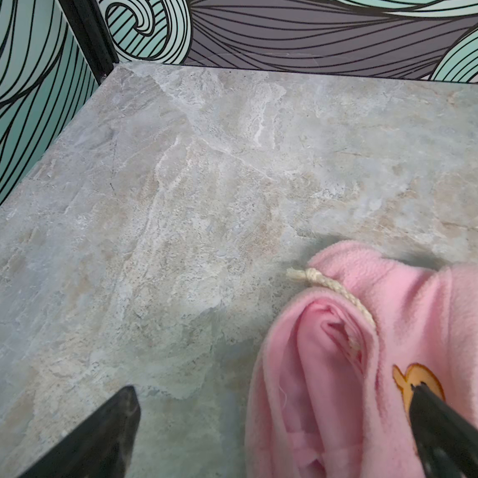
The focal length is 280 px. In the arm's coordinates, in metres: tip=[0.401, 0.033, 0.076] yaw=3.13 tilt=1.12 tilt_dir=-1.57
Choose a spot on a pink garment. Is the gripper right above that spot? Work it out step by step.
Pink garment: at (328, 426)
Going straight down, the gripper lands at: (273, 419)
Gap right in the picture: about 0.027 m
Gap up in the picture: about -0.003 m
Picture right, in the arm's axes = (cos(yaw), sin(yaw)) = (cos(3.13), sin(3.13)) = (-1.000, 0.012)
Picture up, in the arm's axes = (-sin(yaw), cos(yaw)) = (-0.012, -1.000)
Move = gap right * picture right + gap up * picture up = 0.027 * (-1.000, 0.012) + (-0.003) * (-0.012, -1.000) = (-0.027, 0.003) m
Target = tip + move = (0.401, 0.033) + (-0.027, 0.003) = (0.374, 0.036) m
Length of the move = sqrt((-0.027)^2 + 0.003^2) = 0.027 m
Lined up (within 0.02 m)? 0.027 >= 0.02, so no
